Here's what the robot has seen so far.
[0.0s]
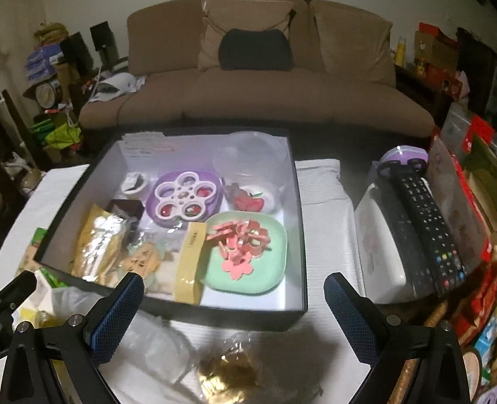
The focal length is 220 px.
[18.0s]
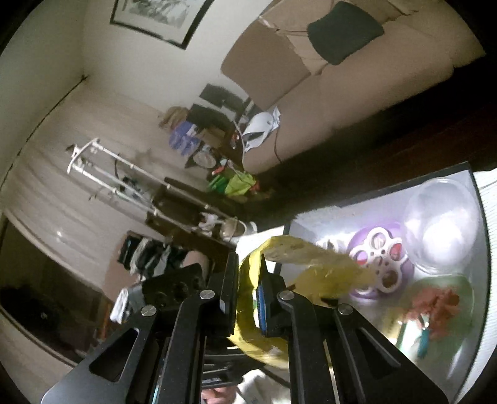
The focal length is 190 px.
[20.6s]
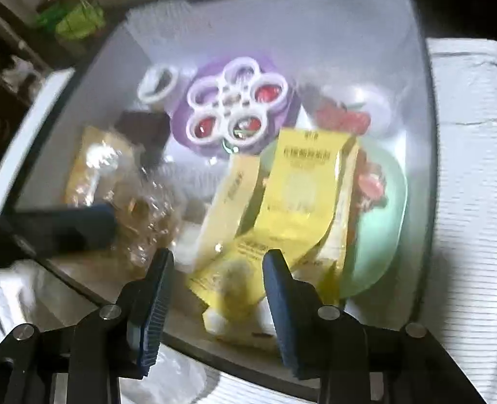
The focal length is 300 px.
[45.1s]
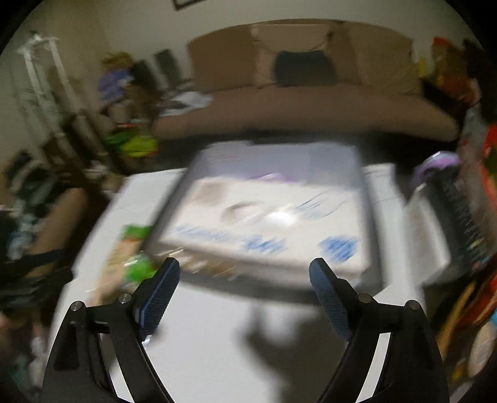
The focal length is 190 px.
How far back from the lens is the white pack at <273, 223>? 23.8 cm.
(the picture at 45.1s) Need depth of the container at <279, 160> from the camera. 39.9 cm.
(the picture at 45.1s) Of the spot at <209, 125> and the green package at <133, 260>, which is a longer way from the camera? The spot at <209, 125>.
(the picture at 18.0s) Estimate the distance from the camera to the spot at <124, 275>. 128.7 cm.
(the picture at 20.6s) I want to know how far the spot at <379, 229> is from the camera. 21.1 cm.
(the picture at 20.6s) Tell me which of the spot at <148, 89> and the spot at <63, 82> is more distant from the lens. The spot at <63, 82>.
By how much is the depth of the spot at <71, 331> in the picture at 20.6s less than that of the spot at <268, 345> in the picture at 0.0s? 16.1 cm.
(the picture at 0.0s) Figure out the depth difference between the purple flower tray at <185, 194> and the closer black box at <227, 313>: 21.3 cm.
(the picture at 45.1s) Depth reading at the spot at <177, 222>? 27.2 cm.
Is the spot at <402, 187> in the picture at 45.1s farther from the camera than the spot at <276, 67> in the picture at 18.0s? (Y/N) N.
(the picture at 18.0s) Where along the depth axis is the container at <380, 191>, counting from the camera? 21.2 cm.
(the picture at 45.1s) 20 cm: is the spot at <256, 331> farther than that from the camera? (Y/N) Y.
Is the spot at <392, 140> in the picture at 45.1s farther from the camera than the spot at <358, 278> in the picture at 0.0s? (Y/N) Y.
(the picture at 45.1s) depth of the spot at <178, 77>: 139.4 cm.
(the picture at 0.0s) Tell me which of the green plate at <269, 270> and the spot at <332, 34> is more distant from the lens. The spot at <332, 34>.
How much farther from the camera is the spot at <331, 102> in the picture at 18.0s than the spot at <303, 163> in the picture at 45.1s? 31.1 cm.
